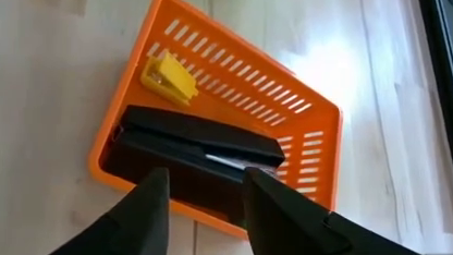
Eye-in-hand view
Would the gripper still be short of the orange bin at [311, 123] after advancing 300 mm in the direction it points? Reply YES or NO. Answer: NO.
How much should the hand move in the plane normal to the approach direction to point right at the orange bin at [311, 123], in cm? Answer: Right: 8.3 cm; down: 3.2 cm.
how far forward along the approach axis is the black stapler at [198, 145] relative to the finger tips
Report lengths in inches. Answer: About 3.8 in.
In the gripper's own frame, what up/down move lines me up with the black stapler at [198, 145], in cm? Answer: Down: 2.8 cm.
